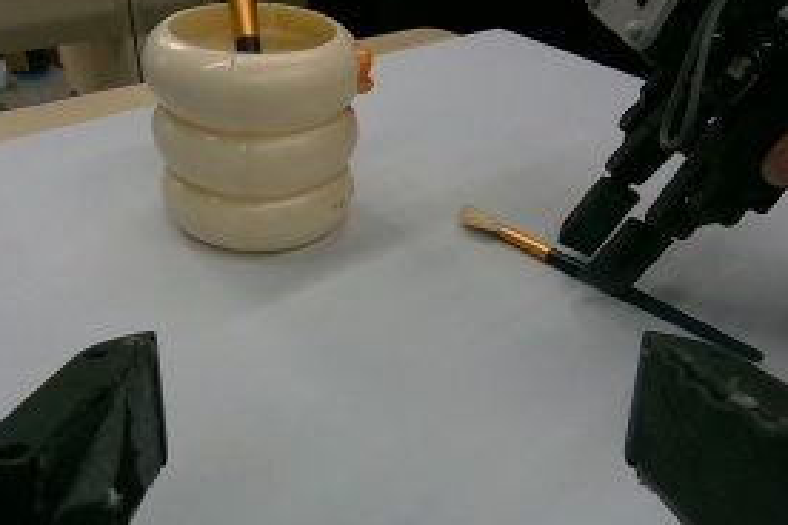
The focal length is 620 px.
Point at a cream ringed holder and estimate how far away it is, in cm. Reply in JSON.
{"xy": [252, 132], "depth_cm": 27.4}
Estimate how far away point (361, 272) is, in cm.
31.7
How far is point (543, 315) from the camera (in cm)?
30.0
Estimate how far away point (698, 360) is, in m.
0.08
